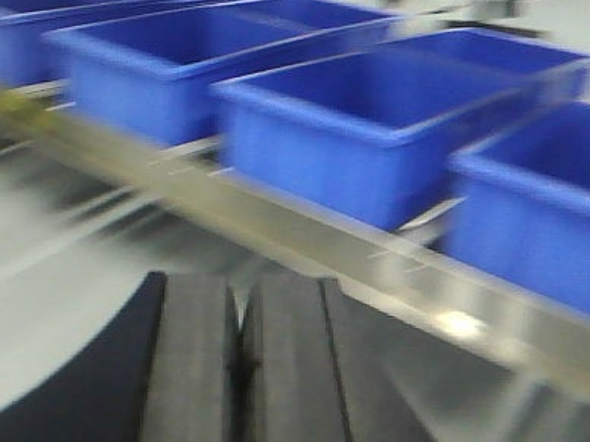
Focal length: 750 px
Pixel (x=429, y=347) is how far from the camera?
1.51 m

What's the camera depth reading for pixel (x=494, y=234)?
1.04 m

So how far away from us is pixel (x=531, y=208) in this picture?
0.99 m

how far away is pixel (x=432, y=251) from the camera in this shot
1.15 m

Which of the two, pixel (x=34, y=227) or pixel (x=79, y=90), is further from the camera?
pixel (x=34, y=227)

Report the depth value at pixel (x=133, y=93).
1.42 m

